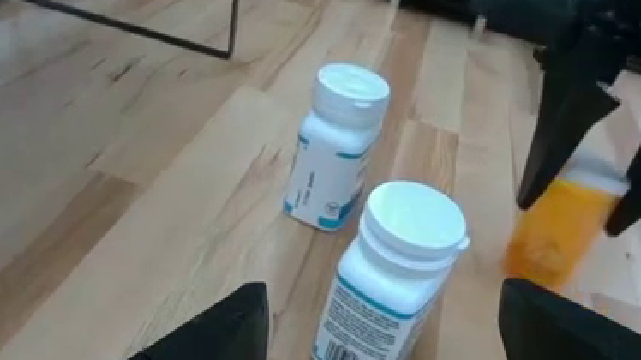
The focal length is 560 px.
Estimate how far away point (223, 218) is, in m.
0.311
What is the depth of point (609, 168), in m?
0.282
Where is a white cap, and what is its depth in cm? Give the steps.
Pixel: (352, 93)
Edges: (316, 89), (387, 101)
Apparent size = √((387 − 316)² + (101 − 89)²) = 72 px
Actual size ≈ 3.6 cm
Distance from the camera = focal length × actual size / apparent size = 560 × 3.6 / 72 = 28.0 cm
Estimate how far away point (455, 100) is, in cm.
50.0
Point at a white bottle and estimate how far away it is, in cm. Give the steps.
Pixel: (401, 254)
Edges: (340, 262), (429, 307)
Apparent size = √((429 − 340)² + (307 − 262)²) = 100 px
Actual size ≈ 3.8 cm
Distance from the camera = focal length × actual size / apparent size = 560 × 3.8 / 100 = 21.3 cm
